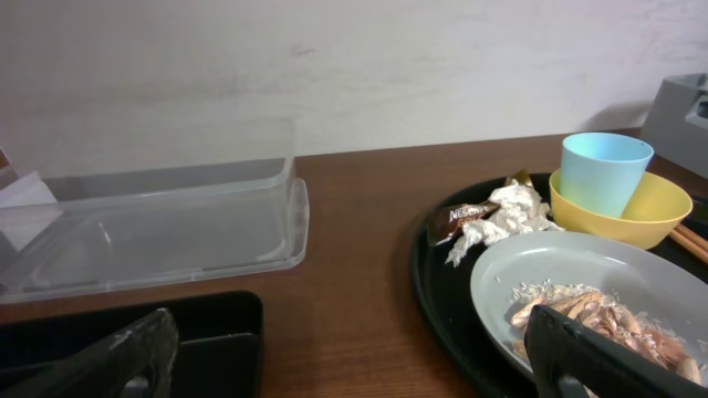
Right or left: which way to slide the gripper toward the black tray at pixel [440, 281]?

right

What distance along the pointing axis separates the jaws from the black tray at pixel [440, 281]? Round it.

0.20 metres

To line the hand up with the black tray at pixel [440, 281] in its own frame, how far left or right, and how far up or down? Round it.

0.08 metres to the right, 0.15 metres down

